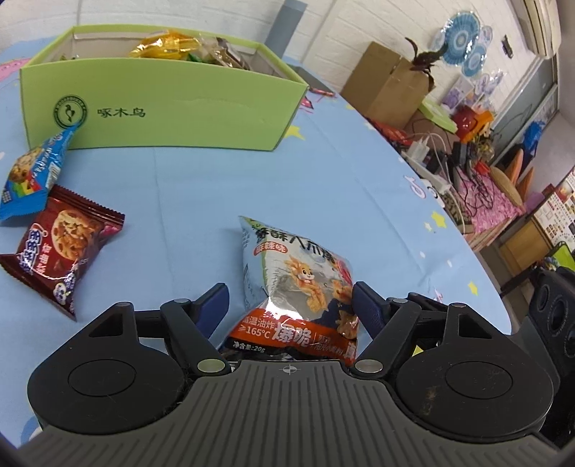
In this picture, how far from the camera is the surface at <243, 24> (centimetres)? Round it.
Approximately 56 cm.
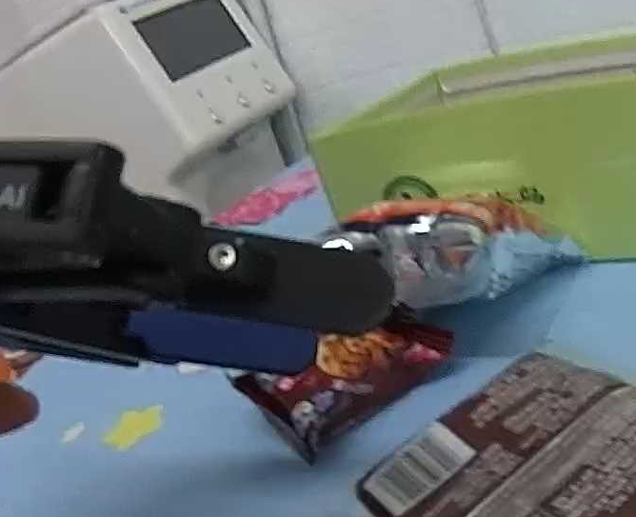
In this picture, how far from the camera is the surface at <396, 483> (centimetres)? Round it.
Approximately 19 cm.
